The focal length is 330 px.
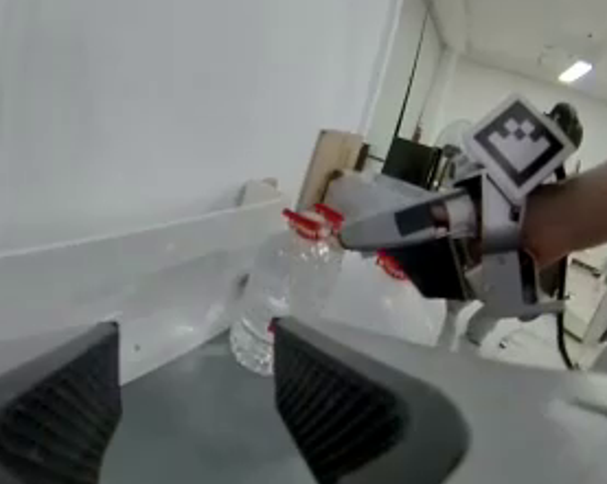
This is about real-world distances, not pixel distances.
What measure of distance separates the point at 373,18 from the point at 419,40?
1535mm

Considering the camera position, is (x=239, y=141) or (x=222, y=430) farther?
(x=239, y=141)

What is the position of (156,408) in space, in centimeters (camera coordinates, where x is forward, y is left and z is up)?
(67.5, 29.7, -38.5)

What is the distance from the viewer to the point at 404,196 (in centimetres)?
161.1

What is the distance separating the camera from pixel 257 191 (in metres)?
1.081

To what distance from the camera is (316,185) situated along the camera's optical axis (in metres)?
1.584

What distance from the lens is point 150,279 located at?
61.9cm

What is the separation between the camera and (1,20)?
0.287 meters

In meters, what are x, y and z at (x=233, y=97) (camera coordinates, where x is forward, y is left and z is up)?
(0.850, 0.181, 0.401)

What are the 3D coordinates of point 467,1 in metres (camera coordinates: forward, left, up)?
(2.607, -1.688, 2.078)

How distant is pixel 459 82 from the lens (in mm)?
4026

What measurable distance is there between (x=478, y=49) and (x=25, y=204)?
479.6 cm

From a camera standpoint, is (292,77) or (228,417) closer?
(228,417)

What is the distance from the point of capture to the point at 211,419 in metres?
0.714

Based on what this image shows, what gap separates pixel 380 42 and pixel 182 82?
53.33 inches

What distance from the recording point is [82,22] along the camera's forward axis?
1.327 feet

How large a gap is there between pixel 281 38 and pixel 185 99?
41.8 cm

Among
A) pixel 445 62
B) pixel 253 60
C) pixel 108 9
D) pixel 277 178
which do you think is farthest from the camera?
pixel 445 62

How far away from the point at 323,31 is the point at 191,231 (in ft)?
3.044

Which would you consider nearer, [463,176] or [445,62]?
[463,176]

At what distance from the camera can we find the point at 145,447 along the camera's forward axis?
588 millimetres

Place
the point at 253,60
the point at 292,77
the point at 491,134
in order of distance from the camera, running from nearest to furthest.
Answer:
the point at 491,134 < the point at 253,60 < the point at 292,77

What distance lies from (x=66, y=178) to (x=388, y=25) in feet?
5.766
